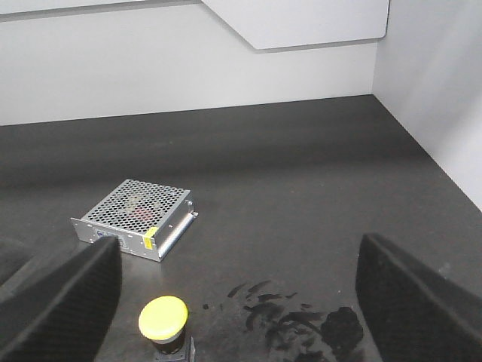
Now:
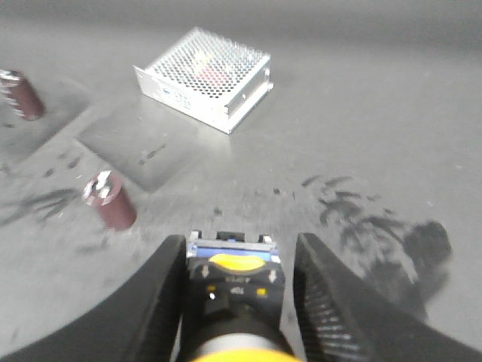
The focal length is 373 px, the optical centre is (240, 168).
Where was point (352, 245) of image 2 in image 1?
[277, 344]
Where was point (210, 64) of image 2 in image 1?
[138, 204]
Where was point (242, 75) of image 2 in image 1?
[167, 208]
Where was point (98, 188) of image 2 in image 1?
hidden
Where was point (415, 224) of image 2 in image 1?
[329, 313]
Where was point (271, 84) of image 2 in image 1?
[195, 213]
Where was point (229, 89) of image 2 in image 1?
[155, 222]
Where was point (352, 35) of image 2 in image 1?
[260, 163]
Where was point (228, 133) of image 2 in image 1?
[159, 261]
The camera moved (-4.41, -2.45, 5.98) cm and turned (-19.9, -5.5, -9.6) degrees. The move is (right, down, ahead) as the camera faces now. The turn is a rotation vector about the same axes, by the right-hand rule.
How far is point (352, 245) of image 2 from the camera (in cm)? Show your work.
In image 1: (277, 344)
Lens distortion: small
Without the rotation = (277, 344) rotated by (19.9, 5.5, 9.6) degrees = (291, 211)
Disparity in x = 291 - 352 = -61 px
Pixels from centre = 291 - 240 = 51 px
Depth = (focal length * move right - pixels from centre * move ahead) / disparity = (373 * (-4.41) - 51 * 5.98) / (-61) = (-1644.93 - 304.98) / (-61) = -1949.91 / (-61) = 32.0 cm
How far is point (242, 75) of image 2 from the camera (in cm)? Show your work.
In image 1: (167, 208)
Lens distortion: small
Without the rotation = (167, 208) rotated by (19.9, 5.5, 9.6) degrees = (208, 67)
Disparity in x = 208 - 242 = -34 px
Pixels from centre = 208 - 240 = -32 px
Depth = (focal length * move right - pixels from centre * move ahead) / disparity = (373 * (-4.41) - (-32) * 5.98) / (-34) = (-1644.93 - (-191.36)) / (-34) = -1453.57 / (-34) = 42.8 cm
